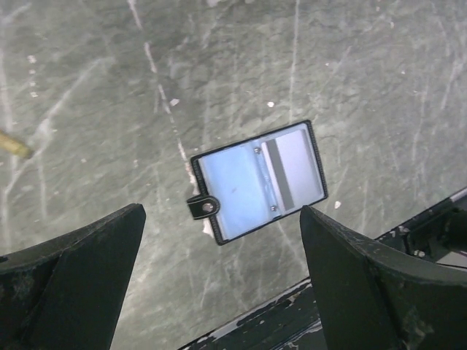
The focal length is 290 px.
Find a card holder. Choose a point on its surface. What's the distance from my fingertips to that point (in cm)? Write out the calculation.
Where the fingertips would meet: at (235, 213), depth: about 14.9 cm
Card holder: at (257, 180), depth: about 32.7 cm
Ahead = object depth - fingertip depth = 32.7 - 14.9 = 17.8 cm
Right of the fingertips: about 2.6 cm
Down from the fingertips: about -1.5 cm
Total distance = sqrt(ahead^2 + right^2 + down^2) = sqrt(17.8^2 + 2.6^2 + (-1.5)^2) = 18.1 cm
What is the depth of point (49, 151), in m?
0.26
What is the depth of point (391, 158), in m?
0.41
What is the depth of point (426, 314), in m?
0.05
